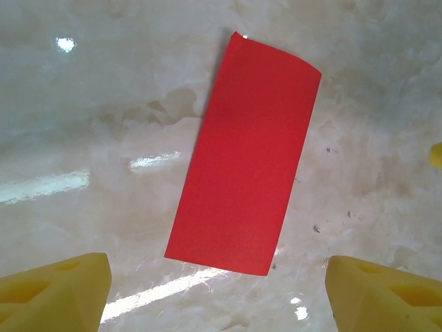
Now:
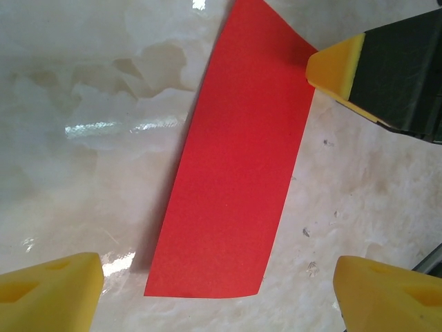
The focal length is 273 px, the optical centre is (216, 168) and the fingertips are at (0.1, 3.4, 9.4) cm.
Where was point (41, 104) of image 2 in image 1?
[105, 133]
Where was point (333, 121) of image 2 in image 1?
[335, 131]
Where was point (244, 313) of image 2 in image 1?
[260, 295]
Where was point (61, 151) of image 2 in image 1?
[116, 162]
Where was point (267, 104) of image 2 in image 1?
[265, 121]
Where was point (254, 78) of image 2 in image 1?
[251, 102]
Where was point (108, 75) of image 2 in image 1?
[144, 112]
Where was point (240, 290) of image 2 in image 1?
[247, 268]
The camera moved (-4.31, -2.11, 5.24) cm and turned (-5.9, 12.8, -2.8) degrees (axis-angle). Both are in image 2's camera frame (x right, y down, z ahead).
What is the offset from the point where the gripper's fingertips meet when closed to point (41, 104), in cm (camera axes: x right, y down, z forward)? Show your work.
Match in image 1: (105, 133)
Lens distortion: small
With the camera's turn undone = (105, 133) rotated by (5.9, -12.8, 2.8) degrees = (25, 89)
Parallax in x = 25 - 41 = -16 px
Pixels from centre = 25 - 216 = -191 px
Depth = (focal length * move right - pixels from centre * move ahead) / parallax = (273 * (-4.31) - (-191) * 5.24) / (-16) = (-1176.63 - (-1000.84)) / (-16) = -175.79 / (-16) = 11.0 cm
Right of the camera = (x - centre x) * depth / focal length = (41 - 216) * 11.0 / 273 = -7.1 cm
Down from the camera = (y - centre y) * depth / focal length = (104 - 168) * 11.0 / 273 = -2.6 cm
From the fingertips = (right, down, depth) - fingertips = (-7.1, -2.6, 11.0) - (0.1, 3.4, 9.4) = (-7.2, -6.0, 1.6) cm
Would the fingertips close on that exact spot? no
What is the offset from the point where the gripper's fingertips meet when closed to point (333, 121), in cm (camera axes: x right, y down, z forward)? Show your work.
Match in image 1: (335, 131)
Lens distortion: small
With the camera's turn undone = (335, 131) rotated by (5.9, -12.8, 2.8) degrees = (271, 110)
Parallax in x = 271 - 333 = -62 px
Pixels from centre = 271 - 216 = 55 px
Depth = (focal length * move right - pixels from centre * move ahead) / parallax = (273 * (-4.31) - 55 * 5.24) / (-62) = (-1176.63 - 288.2) / (-62) = -1464.83 / (-62) = 23.6 cm
Right of the camera = (x - centre x) * depth / focal length = (333 - 216) * 23.6 / 273 = 10.1 cm
Down from the camera = (y - centre y) * depth / focal length = (121 - 168) * 23.6 / 273 = -4.1 cm
From the fingertips = (right, down, depth) - fingertips = (10.1, -4.1, 23.6) - (0.1, 3.4, 9.4) = (10.0, -7.5, 14.2) cm
Would the fingertips close on that exact spot? no
